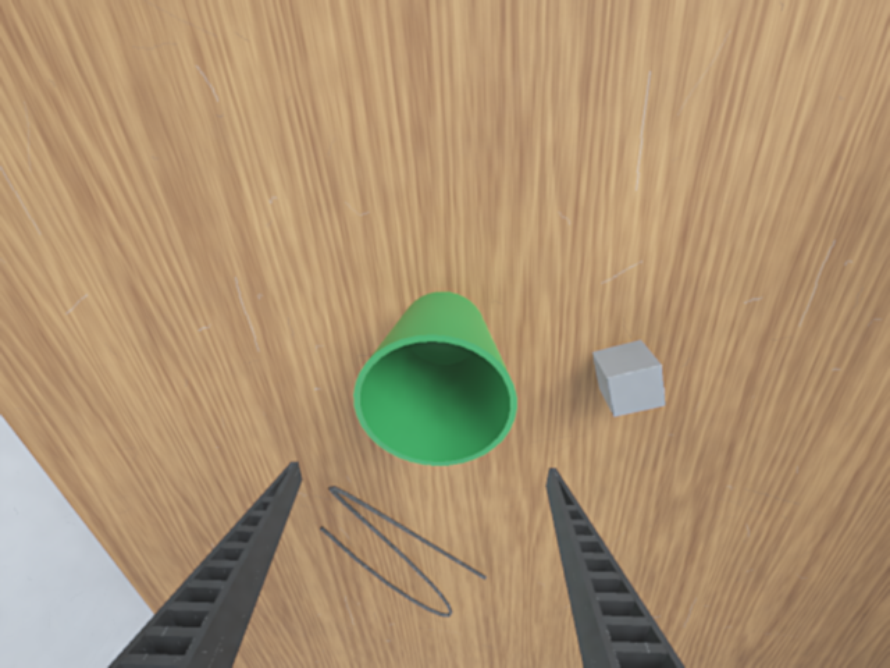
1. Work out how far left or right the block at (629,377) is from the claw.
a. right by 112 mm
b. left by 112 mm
a
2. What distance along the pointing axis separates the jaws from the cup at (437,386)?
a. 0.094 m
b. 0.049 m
a
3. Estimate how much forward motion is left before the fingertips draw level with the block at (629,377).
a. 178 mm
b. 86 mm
b
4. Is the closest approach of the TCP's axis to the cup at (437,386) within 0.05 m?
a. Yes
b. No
a
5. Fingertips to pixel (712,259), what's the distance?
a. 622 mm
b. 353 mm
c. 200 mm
c
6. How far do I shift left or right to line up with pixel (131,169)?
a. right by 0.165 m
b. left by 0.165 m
b
